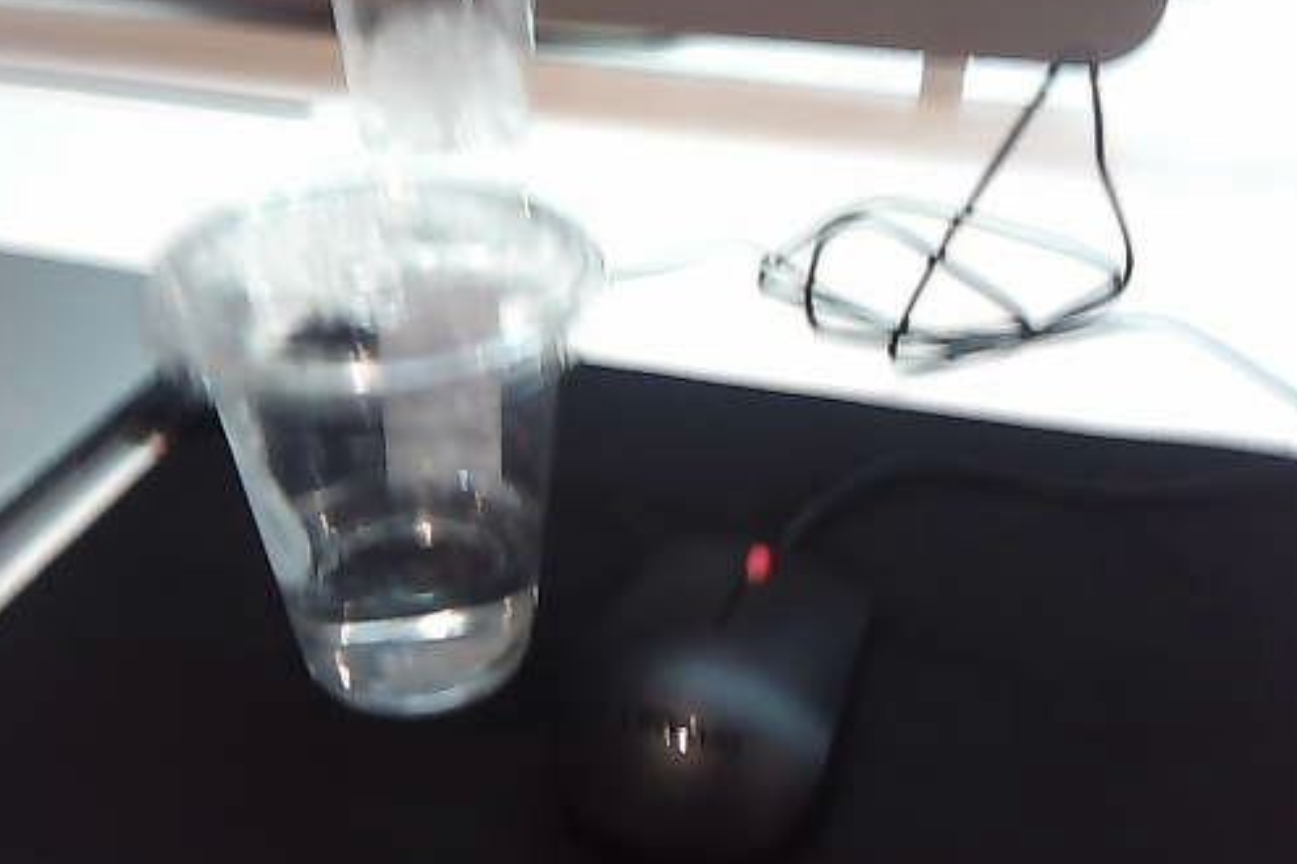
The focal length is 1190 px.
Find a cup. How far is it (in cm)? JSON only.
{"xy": [368, 326], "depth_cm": 24.6}
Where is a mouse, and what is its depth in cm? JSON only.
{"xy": [707, 686], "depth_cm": 25.3}
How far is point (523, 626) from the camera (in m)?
0.293
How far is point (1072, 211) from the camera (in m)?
0.532
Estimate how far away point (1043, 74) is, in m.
0.684
